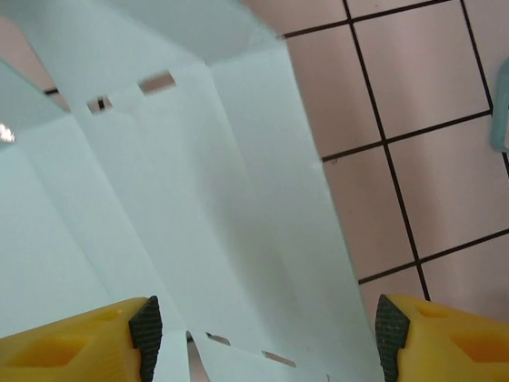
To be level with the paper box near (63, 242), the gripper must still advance 13.5 cm.
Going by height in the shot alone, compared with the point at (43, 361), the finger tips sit higher.
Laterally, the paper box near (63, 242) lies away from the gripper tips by 13.9 cm left.
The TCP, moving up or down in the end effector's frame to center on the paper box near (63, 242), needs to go 7.5 cm down.
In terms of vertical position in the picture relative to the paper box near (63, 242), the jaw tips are further down.
